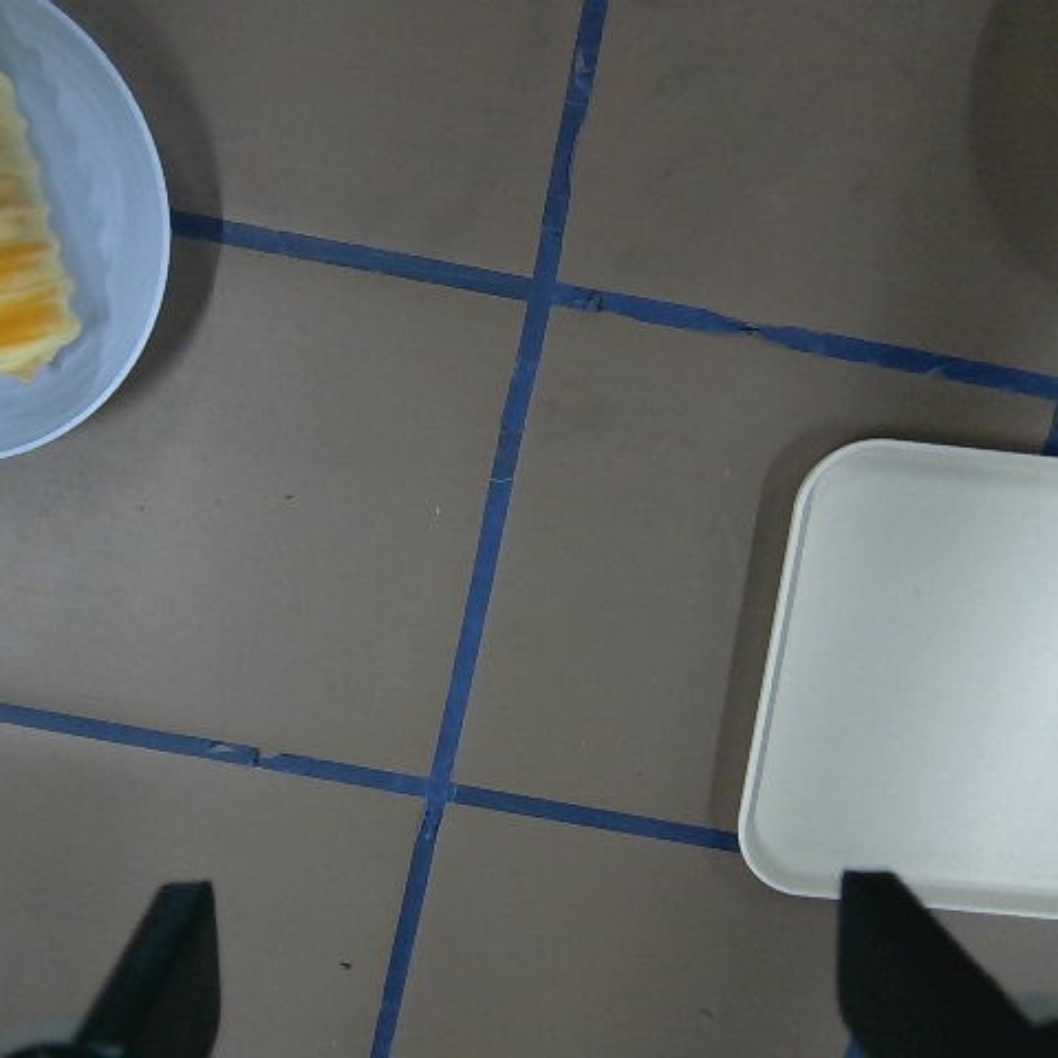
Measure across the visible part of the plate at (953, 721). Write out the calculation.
True size ≈ 22.3 cm
Edges: (939, 905), (981, 453)
Apparent size = √((981 - 939)² + (905 - 453)²) = 454 px
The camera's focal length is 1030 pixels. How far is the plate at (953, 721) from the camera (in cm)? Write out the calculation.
Distance from the camera = focal length · true size / apparent size = 1030 · 22.3 / 454 = 50.6 cm
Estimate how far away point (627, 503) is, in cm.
46.4
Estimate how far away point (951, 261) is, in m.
0.439
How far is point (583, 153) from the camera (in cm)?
43.1
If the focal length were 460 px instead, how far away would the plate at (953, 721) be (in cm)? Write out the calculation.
Distance from the camera = focal length · true size / apparent size = 460 · 22.3 / 454 = 22.6 cm
